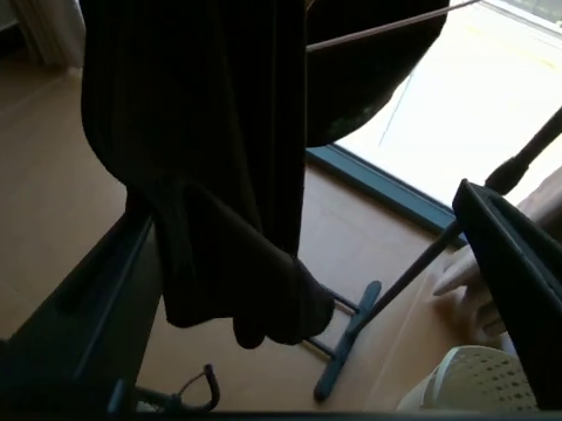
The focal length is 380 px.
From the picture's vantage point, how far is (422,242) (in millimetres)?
1348

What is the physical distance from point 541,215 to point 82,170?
143.4cm

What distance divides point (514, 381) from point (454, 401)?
0.206 meters

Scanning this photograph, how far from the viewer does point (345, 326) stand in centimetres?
117.7

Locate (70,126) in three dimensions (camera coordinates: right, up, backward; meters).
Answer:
(-0.821, 0.329, -1.501)

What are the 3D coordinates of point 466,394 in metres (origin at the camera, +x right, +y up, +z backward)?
(0.526, -0.521, -1.049)

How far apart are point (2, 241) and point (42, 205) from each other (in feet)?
0.535

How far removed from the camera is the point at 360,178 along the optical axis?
1.373m

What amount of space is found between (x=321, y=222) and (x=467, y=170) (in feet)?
1.686

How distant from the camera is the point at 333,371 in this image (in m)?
1.091

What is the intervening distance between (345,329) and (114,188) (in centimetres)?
93.6

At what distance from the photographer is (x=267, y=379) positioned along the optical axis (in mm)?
1090

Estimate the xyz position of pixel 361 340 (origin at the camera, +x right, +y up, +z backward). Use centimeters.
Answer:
(25.0, -40.3, -116.4)

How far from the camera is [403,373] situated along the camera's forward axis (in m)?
1.127

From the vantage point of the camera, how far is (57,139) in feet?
4.799

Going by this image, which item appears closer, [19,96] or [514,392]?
[514,392]

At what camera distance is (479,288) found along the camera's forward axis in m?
1.107

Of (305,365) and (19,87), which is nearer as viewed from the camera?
(305,365)

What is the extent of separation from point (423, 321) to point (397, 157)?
0.561 m

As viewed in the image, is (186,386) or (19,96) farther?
(19,96)

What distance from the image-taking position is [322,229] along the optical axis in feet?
4.417
